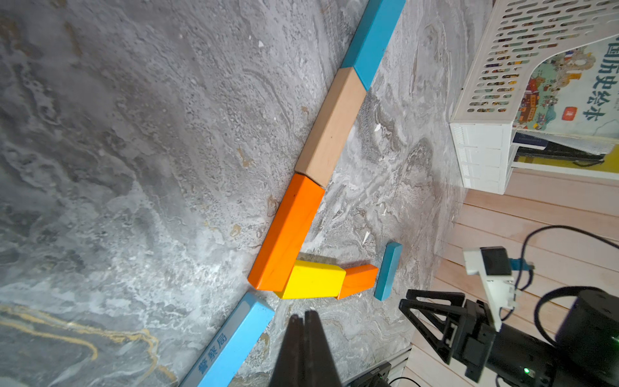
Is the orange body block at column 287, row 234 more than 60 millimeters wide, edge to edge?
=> Nope.
